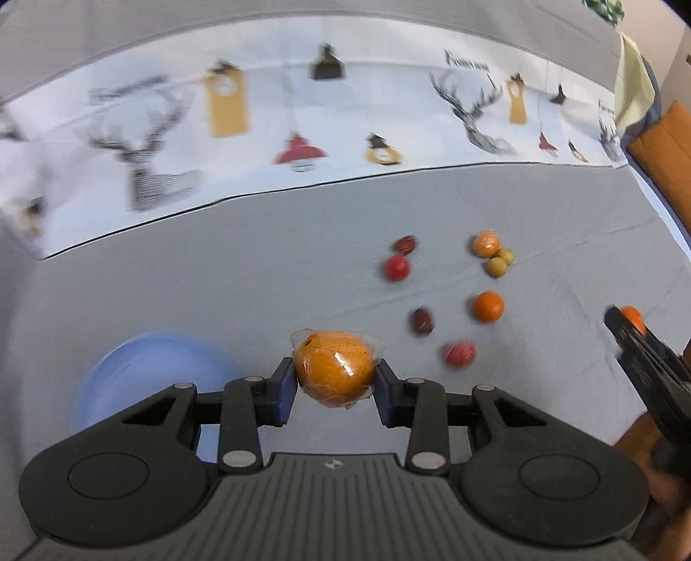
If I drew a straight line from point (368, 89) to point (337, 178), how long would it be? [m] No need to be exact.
approx 0.19m
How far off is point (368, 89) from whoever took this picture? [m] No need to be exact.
It's roughly 0.49m from the lens.
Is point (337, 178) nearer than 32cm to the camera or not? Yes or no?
no
